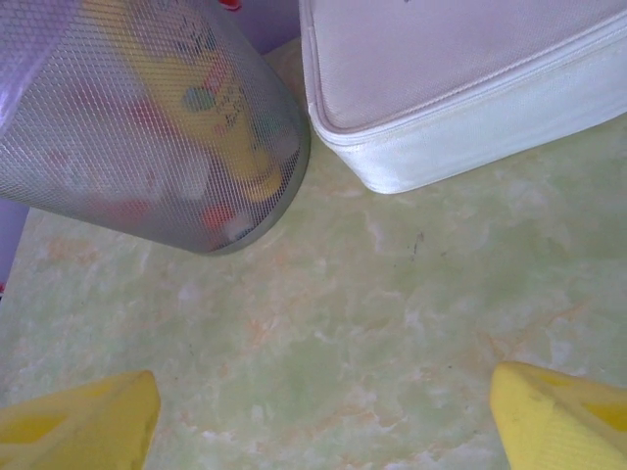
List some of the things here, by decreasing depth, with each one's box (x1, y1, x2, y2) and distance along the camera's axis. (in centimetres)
- silver mesh trash bin: [0, 0, 310, 254], 24.4 cm
- white zippered case: [300, 0, 627, 194], 24.1 cm
- yellow plastic packaging: [85, 0, 282, 202], 23.0 cm

